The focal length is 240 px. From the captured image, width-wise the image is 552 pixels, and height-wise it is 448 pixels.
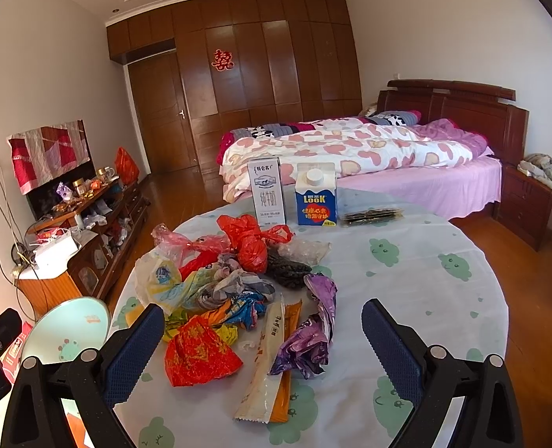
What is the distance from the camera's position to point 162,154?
3.698m

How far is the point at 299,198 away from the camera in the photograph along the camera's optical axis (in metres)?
0.439

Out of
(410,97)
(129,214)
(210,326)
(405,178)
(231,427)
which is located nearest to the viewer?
(231,427)

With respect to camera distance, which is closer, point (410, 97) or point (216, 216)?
point (216, 216)

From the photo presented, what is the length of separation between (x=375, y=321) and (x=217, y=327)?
197mm

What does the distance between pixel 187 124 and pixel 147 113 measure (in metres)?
0.752

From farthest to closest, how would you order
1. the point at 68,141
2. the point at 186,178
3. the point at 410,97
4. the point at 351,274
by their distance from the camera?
the point at 186,178, the point at 410,97, the point at 68,141, the point at 351,274

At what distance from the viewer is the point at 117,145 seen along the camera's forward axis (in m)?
2.634

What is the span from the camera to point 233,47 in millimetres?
2730

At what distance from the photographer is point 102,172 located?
1.374 m

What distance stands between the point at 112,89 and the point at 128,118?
660 mm

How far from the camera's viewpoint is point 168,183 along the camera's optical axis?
3252mm

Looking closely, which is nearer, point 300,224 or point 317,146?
point 300,224

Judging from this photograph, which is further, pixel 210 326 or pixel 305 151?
pixel 305 151

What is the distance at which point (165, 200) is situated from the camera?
8.569ft

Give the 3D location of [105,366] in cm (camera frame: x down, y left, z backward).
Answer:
(4.6, 5.4, -5.4)

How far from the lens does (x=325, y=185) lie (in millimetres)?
417

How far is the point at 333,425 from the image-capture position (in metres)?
0.144

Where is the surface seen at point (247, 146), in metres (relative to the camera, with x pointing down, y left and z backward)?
(-0.471, 0.170, -1.411)

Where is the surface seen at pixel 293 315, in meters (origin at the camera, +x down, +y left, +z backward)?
(0.099, -0.020, -0.250)

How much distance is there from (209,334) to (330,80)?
3959 mm

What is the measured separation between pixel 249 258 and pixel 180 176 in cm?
362.4

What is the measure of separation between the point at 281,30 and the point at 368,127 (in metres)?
2.509
